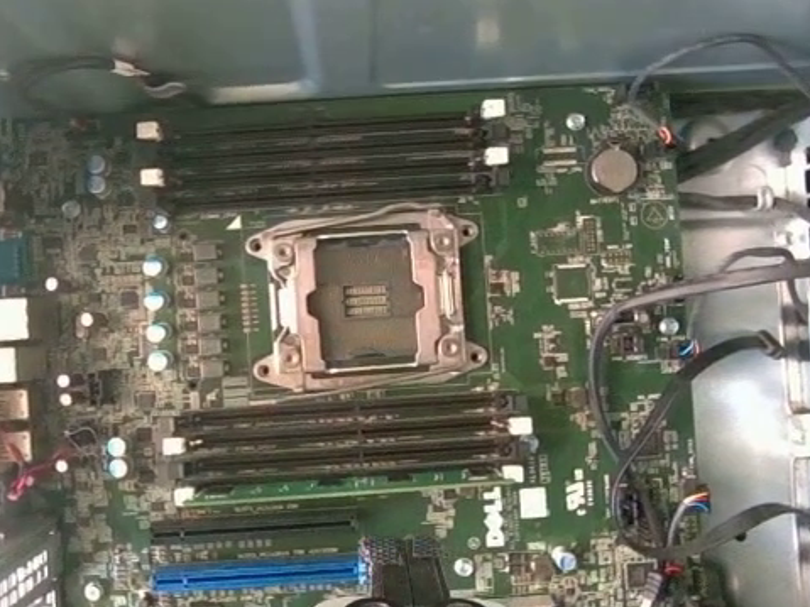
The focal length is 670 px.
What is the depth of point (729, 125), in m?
0.317
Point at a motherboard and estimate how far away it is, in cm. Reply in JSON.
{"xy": [310, 315], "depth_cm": 29.3}
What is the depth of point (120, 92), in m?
0.277
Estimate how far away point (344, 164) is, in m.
0.297
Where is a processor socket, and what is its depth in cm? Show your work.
Pixel: (366, 288)
Opposite edges: (272, 307), (460, 292)
Span in the image = √((460 - 272)² + (307 - 292)²) = 189 px
Physical span ≈ 8.3 cm
Distance = focal length × physical span / span in the image = 670 × 8.3 / 189 = 29.4 cm
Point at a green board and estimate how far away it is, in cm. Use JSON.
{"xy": [558, 251], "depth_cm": 29.9}
